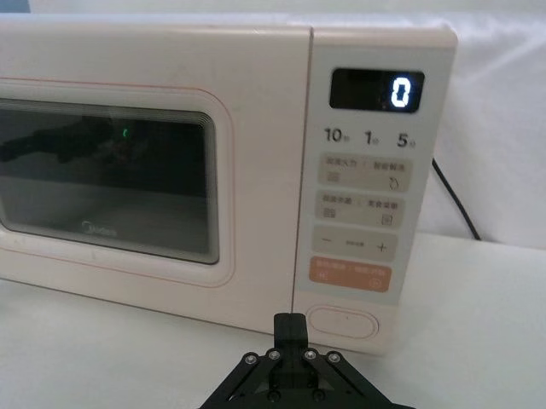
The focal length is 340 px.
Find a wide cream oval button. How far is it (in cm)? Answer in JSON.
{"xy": [343, 324], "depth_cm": 26.8}
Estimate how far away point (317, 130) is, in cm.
21.5
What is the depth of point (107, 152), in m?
0.26
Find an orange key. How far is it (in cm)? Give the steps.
Pixel: (354, 274)
Edge pixels: (310, 268), (389, 280)
Size in the image = √((389 − 310)² + (280 − 268)²) = 80 px
Actual size ≈ 5.8 cm
Distance from the camera = focal length × actual size ÷ size in the image = 340 × 5.8 ÷ 80 = 24.6 cm
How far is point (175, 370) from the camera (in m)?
0.27
